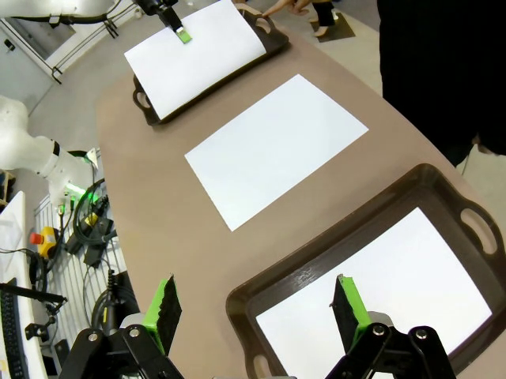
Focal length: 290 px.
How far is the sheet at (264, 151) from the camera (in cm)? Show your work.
Physical span ≈ 30.0 cm
Opposite edges: (208, 193), (333, 101)
Span in the image = sqrt((333 - 208)^2 + (193 - 101)^2) = 155 px
Distance from the camera = focal length * physical span / span in the image = 290 * 30.0 / 155 = 56.1 cm
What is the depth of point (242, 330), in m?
0.38
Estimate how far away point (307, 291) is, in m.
0.39
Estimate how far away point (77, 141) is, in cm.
235.7
